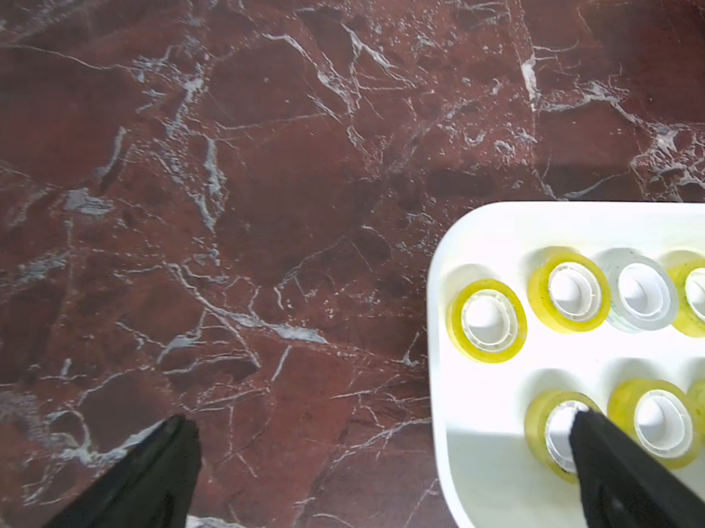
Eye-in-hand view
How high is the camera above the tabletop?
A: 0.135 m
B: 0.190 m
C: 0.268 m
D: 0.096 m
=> C
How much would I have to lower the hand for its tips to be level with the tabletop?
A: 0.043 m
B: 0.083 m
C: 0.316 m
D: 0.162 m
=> D
